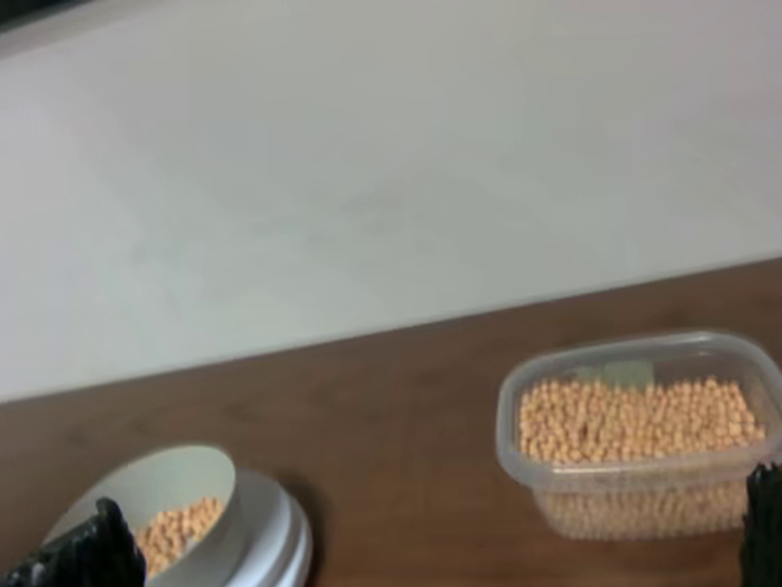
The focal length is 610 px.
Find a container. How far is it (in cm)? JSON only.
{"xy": [673, 495], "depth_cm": 32.5}
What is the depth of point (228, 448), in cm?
55.8
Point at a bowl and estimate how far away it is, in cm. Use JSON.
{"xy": [185, 473], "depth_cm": 41.5}
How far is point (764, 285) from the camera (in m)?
0.55
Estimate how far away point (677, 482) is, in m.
0.30
